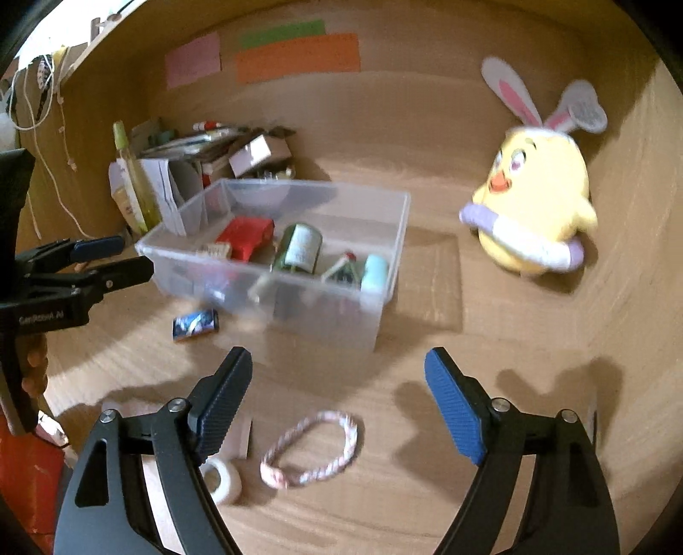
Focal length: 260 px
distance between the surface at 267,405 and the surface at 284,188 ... 24.2 cm
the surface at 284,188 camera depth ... 30.3 cm
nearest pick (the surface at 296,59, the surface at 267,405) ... the surface at 267,405
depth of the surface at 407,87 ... 27.5 cm
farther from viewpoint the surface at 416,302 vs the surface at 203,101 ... the surface at 203,101
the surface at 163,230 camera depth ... 24.4 cm
